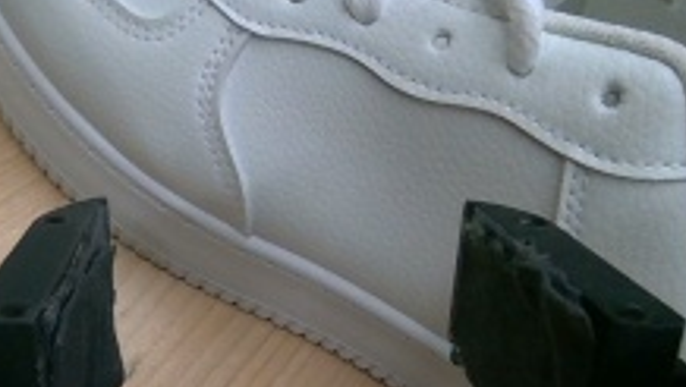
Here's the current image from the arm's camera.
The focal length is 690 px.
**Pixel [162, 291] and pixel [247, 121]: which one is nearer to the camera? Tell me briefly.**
Pixel [247, 121] sits closer.

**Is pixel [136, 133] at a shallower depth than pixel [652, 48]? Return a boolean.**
false

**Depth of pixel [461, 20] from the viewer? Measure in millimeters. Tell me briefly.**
Roughly 141mm from the viewpoint.

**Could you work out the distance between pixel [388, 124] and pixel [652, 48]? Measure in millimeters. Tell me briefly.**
The distance is about 47mm.

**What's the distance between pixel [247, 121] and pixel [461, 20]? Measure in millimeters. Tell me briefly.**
About 48mm, straight-line.

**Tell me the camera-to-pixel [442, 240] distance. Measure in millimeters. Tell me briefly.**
The camera is 150mm from pixel [442, 240].

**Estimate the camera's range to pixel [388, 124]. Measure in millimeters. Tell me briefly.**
Maybe 146mm.

